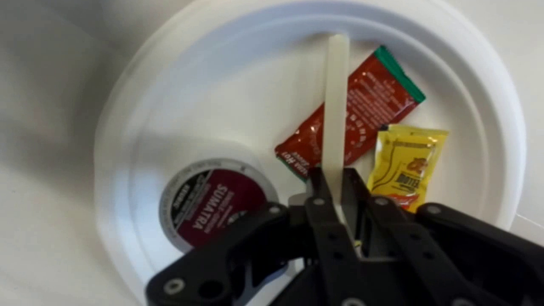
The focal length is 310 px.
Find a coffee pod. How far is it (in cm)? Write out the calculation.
Pixel: (216, 204)
Endpoints: (160, 225), (256, 169)
Size in pixels = sqrt((256 - 160)^2 + (225 - 169)^2) = 111 px
Real size: about 4.7 cm
Depth = focal length * real size / size in pixels = 310 * 4.7 / 111 = 13.1 cm
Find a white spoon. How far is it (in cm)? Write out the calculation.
Pixel: (337, 93)
Endpoints: (323, 128), (345, 129)
Size in pixels = sqrt((345 - 323)^2 + (129 - 128)^2) = 22 px
Real size: about 1.1 cm
Depth = focal length * real size / size in pixels = 310 * 1.1 / 22 = 15.5 cm
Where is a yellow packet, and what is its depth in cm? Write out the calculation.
Pixel: (410, 163)
Endpoints: (375, 152), (432, 173)
Size in pixels = sqrt((432 - 375)^2 + (173 - 152)^2) = 61 px
Real size: about 3.2 cm
Depth = focal length * real size / size in pixels = 310 * 3.2 / 61 = 16.3 cm
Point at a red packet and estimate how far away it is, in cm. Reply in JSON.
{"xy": [374, 100], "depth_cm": 15.9}
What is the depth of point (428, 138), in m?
0.159
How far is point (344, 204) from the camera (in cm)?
15.7
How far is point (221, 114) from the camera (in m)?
0.163
